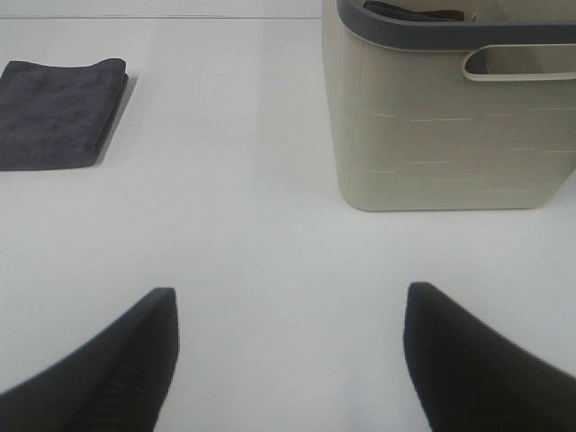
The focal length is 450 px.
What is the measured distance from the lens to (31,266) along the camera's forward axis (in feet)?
1.36

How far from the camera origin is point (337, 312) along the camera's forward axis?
382mm

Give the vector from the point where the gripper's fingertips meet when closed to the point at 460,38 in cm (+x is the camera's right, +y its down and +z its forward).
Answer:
(10.8, -13.3, 16.4)

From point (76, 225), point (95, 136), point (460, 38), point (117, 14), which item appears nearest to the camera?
point (460, 38)

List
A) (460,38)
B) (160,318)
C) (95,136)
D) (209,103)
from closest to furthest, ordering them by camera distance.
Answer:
(160,318)
(460,38)
(95,136)
(209,103)

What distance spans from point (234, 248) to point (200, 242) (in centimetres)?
3.4

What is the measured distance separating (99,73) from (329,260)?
381 mm

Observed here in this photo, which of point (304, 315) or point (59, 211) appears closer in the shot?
point (304, 315)

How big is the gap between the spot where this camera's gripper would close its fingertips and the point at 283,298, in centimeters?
27.6

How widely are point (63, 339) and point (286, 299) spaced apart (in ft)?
0.61

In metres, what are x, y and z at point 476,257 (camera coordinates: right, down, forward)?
(0.173, 0.053, 0.416)

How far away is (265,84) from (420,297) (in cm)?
51.5

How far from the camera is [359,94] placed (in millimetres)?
344

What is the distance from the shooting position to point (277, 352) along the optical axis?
362mm

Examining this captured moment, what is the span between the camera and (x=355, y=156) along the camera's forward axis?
39.5cm

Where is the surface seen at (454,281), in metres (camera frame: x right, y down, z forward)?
(0.147, 0.071, 0.401)

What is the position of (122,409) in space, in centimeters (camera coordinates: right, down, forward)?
(-3.0, 3.8, 8.3)

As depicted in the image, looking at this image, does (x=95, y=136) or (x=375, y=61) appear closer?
(x=375, y=61)

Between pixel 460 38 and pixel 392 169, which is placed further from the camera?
pixel 392 169

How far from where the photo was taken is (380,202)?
43.4cm

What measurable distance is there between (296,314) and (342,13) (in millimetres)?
238

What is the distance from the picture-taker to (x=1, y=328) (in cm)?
37.6

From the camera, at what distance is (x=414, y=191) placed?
41.9 centimetres

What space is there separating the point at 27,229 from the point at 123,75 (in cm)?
23.3

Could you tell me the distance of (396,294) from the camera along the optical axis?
39.3 cm

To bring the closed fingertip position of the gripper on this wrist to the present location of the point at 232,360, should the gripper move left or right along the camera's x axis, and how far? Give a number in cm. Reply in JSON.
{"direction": "left", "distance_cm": 4.4}

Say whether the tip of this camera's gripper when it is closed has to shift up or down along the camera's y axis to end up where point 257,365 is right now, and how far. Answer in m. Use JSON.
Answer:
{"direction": "down", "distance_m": 0.098}
